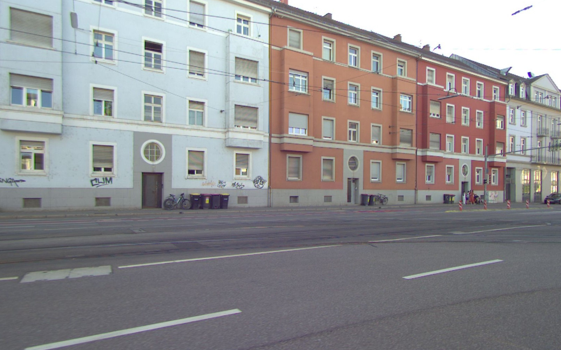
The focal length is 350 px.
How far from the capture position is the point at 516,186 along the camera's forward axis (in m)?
49.4

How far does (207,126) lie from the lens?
24.6m

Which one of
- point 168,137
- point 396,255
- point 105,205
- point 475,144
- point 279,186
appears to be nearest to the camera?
point 396,255

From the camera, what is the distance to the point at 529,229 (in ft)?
40.4

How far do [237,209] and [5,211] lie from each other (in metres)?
13.2

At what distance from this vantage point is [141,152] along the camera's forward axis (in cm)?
2222

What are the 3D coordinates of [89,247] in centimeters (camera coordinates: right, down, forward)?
(-427, 156, 743)

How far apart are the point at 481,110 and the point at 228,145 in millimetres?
35170

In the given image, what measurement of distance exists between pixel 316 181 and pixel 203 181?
10.2 meters

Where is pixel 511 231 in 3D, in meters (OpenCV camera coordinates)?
(7.59, 1.82, 11.71)

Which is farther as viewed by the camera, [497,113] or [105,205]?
[497,113]

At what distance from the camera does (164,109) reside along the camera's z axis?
23.0 metres

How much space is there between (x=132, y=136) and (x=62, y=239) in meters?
14.3

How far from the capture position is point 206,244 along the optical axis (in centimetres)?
814

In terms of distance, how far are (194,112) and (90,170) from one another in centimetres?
780

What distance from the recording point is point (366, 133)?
1322 inches

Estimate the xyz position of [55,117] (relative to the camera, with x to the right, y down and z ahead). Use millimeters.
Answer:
(-12685, -3116, 18956)

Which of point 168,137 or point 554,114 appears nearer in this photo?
point 168,137

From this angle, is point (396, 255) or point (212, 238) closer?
point (396, 255)

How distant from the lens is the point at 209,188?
24.6 meters

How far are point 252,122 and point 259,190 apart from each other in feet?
16.5

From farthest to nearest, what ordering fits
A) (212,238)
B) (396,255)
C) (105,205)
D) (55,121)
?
(105,205)
(55,121)
(212,238)
(396,255)

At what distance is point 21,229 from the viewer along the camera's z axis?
10.8 metres
